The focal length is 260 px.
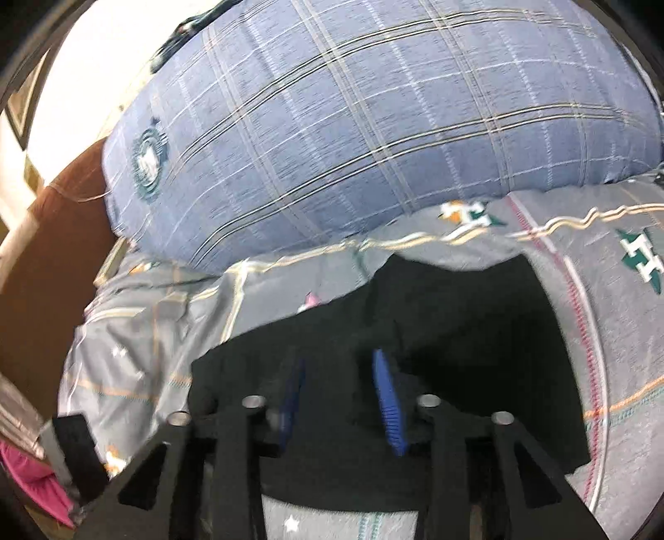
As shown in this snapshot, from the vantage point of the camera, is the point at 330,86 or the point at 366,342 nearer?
the point at 366,342

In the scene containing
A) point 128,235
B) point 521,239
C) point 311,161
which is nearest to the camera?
point 521,239

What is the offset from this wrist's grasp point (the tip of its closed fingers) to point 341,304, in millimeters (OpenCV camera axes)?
(2, -17, 118)

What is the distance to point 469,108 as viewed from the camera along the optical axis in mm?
234

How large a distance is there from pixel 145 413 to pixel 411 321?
0.463 meters

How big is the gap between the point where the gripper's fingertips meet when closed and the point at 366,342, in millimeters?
77

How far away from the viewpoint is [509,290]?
6.94 inches

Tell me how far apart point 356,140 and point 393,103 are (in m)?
0.072

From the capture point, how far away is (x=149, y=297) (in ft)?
1.370

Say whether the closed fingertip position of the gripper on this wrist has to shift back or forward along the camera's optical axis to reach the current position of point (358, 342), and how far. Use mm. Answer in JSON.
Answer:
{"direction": "forward", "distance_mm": 77}

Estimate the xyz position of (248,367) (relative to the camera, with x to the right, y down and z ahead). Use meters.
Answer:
(-0.093, 0.086, 0.244)

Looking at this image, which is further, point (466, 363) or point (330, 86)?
point (330, 86)

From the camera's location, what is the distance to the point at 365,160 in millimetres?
309

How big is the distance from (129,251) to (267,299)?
1.545 feet

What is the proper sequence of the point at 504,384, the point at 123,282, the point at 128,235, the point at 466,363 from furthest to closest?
the point at 128,235 → the point at 123,282 → the point at 466,363 → the point at 504,384

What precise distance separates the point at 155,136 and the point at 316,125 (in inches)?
13.18

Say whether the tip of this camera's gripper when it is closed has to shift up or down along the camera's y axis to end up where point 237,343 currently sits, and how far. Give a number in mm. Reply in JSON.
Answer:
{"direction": "down", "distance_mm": 31}

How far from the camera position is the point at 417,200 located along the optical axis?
33.4cm

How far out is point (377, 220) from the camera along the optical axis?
0.367 m

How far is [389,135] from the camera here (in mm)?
282

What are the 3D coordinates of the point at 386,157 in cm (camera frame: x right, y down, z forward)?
(6.2, -16.7, 30.1)

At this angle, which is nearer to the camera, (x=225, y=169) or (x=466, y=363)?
(x=466, y=363)

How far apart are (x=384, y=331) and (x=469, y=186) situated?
247mm

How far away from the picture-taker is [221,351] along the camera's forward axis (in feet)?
0.899

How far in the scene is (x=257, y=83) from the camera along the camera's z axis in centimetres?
26.7

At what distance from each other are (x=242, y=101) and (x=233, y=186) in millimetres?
138

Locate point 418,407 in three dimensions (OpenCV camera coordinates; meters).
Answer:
(0.026, 0.040, 0.073)
